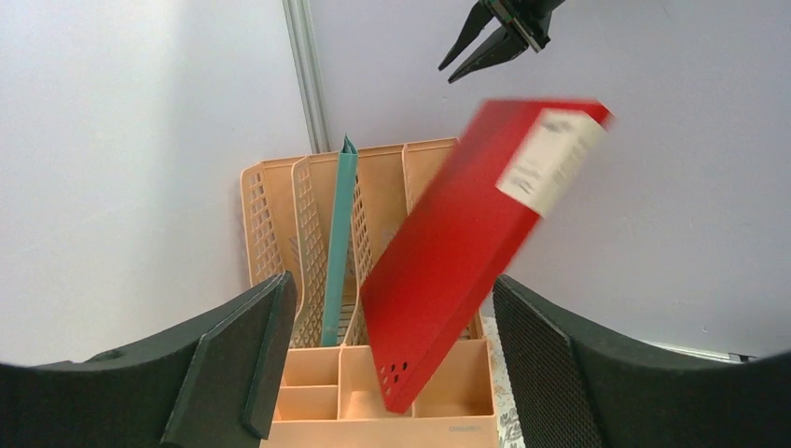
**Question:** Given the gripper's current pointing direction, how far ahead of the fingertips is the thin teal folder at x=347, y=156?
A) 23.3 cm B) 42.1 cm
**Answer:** A)

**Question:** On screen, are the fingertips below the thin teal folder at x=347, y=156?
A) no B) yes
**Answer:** B)

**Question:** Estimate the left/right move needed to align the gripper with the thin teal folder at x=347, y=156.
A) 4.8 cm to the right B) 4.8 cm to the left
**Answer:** B)

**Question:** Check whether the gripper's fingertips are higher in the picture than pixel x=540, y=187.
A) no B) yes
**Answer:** A)

